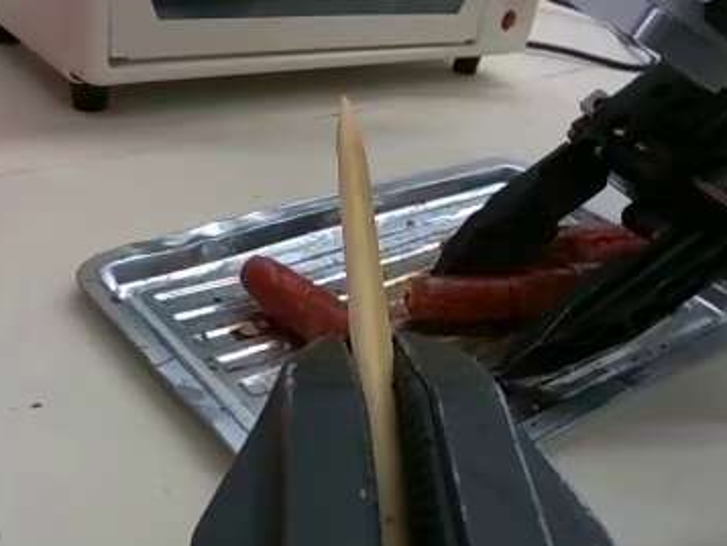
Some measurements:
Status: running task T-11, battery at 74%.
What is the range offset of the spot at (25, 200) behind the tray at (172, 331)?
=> Estimated 7.2 cm.
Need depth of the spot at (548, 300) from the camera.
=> Roughly 27.6 cm from the viewpoint.
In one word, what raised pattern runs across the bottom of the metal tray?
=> Ridges
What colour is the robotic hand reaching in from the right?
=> Mostly black
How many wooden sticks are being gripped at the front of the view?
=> Just one
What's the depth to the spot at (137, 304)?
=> It's about 25.9 cm away.
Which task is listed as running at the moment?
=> The task running is T-11.
